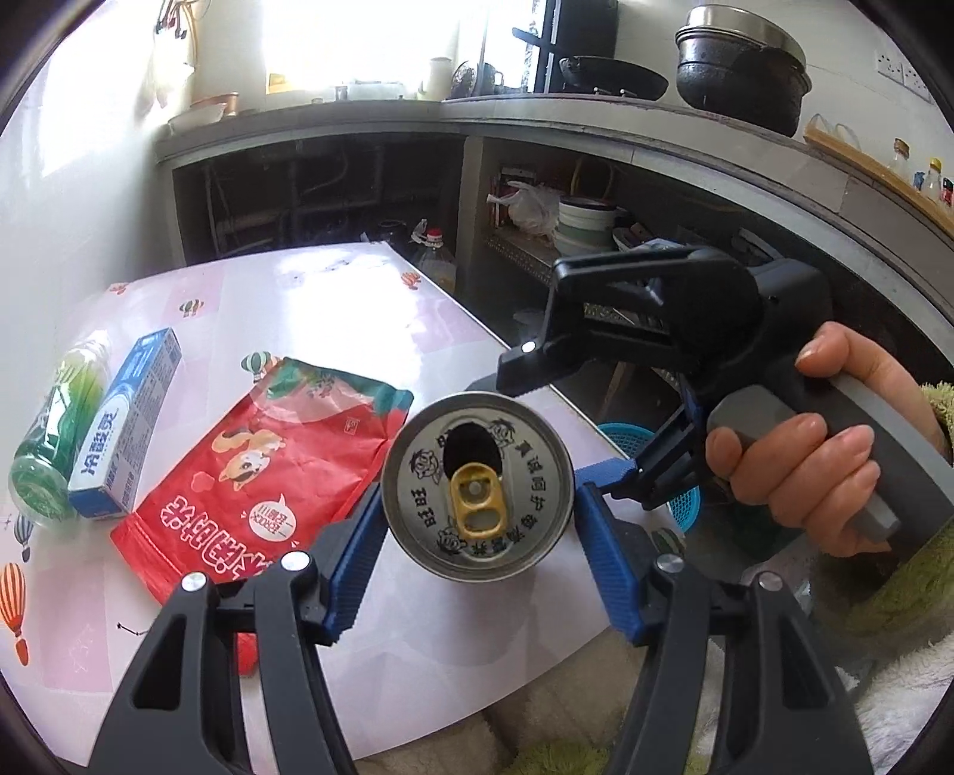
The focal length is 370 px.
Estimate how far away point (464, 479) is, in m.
0.11
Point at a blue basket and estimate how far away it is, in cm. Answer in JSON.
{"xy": [627, 437], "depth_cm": 65.7}
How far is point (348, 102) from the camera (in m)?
0.78
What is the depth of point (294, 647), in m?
0.05
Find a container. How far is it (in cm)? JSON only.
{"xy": [478, 474], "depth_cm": 10.8}
